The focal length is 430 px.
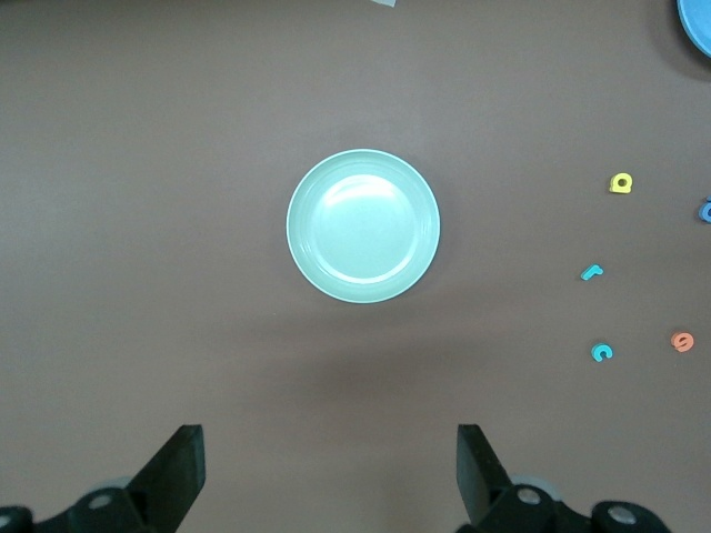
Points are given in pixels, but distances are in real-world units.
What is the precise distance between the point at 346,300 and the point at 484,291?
0.189 metres

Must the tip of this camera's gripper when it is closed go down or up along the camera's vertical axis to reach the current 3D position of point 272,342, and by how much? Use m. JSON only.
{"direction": "down", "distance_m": 0.037}

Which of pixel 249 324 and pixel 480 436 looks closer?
pixel 480 436

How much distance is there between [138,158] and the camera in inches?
22.60

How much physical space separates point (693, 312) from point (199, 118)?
0.714 meters

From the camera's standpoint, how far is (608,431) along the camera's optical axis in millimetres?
606

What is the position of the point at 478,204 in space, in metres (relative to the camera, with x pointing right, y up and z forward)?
(0.158, 0.088, 0.569)

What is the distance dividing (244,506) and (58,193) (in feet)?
1.713

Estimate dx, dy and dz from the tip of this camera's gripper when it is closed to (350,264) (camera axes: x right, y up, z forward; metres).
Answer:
(-0.001, 0.071, 0.411)

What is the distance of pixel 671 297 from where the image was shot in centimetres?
57.8

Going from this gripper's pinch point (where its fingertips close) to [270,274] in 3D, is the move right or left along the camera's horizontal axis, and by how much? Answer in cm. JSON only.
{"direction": "left", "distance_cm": 11.1}

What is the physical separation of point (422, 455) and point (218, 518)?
1.061 feet

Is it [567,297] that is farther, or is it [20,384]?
[20,384]

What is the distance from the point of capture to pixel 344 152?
1.779ft

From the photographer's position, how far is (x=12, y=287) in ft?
1.982

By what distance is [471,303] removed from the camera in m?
0.587

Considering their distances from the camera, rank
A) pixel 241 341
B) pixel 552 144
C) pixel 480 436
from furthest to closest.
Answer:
pixel 241 341
pixel 552 144
pixel 480 436

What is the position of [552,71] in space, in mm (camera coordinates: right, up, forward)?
(246, 254, 543)

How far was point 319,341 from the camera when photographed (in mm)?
601

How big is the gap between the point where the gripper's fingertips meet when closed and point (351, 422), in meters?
0.477

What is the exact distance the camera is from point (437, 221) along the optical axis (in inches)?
21.66

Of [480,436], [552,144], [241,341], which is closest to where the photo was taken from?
[480,436]

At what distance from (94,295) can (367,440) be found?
0.437 m

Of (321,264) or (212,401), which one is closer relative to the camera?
(321,264)

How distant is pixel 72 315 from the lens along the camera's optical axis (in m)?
0.607

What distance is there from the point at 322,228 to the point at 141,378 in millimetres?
342

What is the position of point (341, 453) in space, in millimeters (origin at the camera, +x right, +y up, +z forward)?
(-25, -265, 623)
